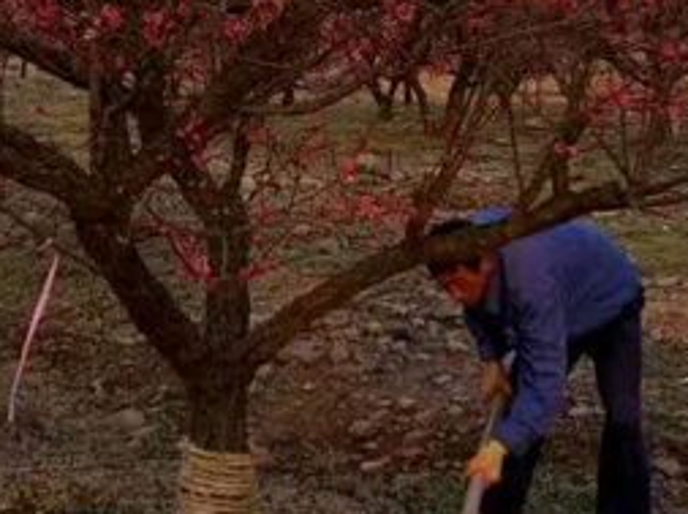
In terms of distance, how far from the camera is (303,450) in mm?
8393

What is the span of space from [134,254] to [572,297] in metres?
2.46

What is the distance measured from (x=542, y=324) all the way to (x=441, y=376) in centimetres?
407

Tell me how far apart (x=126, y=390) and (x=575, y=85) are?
230 inches

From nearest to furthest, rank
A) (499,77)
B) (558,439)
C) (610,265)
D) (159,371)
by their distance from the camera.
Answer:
1. (499,77)
2. (610,265)
3. (558,439)
4. (159,371)

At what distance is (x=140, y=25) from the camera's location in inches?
195

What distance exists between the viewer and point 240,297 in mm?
5270

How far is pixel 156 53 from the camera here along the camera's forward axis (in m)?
4.70

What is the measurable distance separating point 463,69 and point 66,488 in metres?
3.80

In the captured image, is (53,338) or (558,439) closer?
(558,439)

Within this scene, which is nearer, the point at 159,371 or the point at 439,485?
the point at 439,485

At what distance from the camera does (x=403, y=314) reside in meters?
11.0

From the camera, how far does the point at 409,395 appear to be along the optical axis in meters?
9.11

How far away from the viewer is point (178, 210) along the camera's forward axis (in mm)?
16218

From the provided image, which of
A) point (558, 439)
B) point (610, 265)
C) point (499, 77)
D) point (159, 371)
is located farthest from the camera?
point (159, 371)

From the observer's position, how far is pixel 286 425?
8789 mm

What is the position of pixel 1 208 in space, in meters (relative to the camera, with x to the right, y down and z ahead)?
(-1.20, -0.17, 4.16)

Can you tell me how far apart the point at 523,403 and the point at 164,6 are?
228cm

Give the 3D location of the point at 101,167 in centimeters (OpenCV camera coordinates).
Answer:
(-96, -36, 474)

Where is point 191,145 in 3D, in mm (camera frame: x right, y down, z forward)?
(-599, -438, 4719)

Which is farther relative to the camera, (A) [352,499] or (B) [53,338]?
(B) [53,338]

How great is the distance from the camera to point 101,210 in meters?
4.63

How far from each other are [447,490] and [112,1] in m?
3.79
